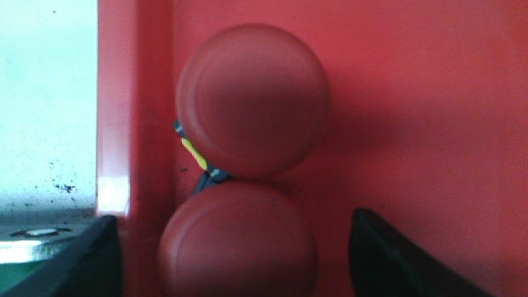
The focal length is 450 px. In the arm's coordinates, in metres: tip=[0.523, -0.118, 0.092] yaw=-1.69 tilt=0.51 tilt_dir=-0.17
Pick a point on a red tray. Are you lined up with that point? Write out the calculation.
Red tray: at (420, 54)
Going straight down, the gripper lands at: (245, 248)
Error right in the image ≈ 0.078 m
Error up in the image ≈ 0.071 m
Image right, in the arm's axes = (cos(yaw), sin(yaw)) = (cos(-1.69), sin(-1.69)) = (-0.119, -0.993)
Image up, in the arm's axes = (-sin(yaw), cos(yaw)) = (0.993, -0.119)
Move = error right * image right + error up * image up = 0.078 * (-0.119, -0.993) + 0.071 * (0.993, -0.119) = (0.061, -0.086) m
New position = tip + move = (0.523, -0.118) + (0.061, -0.086) = (0.584, -0.204) m
Length of the move = sqrt(0.061^2 + (-0.086)^2) = 0.105 m
Lined up (within 0.02 m)? 0.105 >= 0.02, so no
